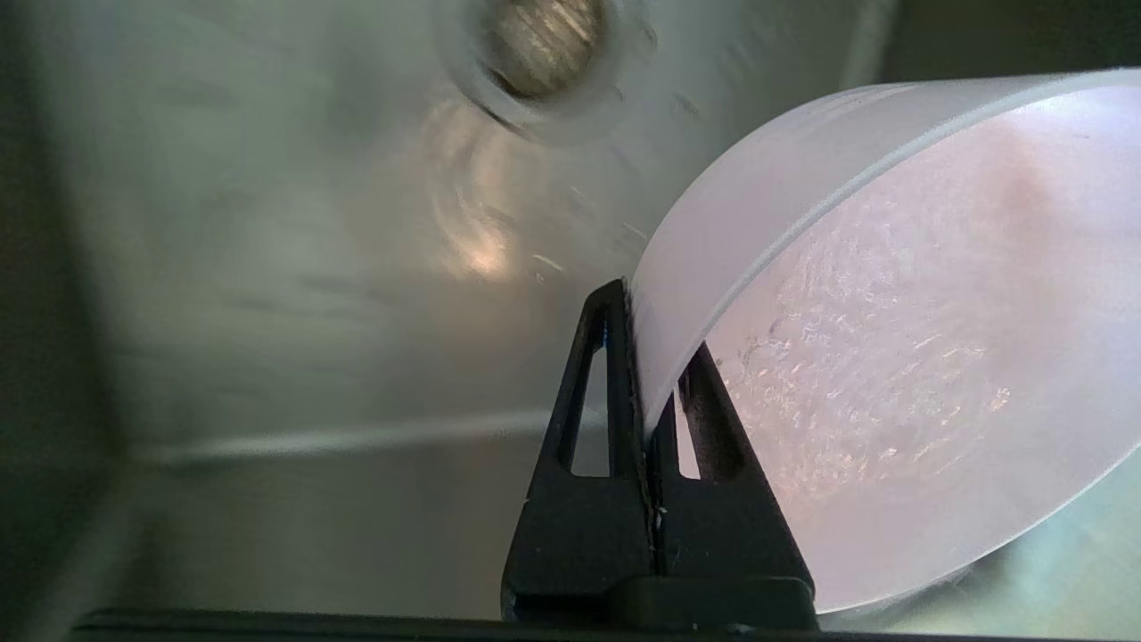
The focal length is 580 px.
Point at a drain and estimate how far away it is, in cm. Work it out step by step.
Pixel: (545, 32)
Edges: (487, 50), (598, 50)
Apparent size = 598 - 487 = 111 px
Actual size ≈ 6.8 cm
Depth = focal length · actual size / apparent size = 580 · 6.8 / 111 = 35.5 cm
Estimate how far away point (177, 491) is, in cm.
34.5
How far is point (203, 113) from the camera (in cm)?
29.1
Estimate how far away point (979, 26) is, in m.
0.336
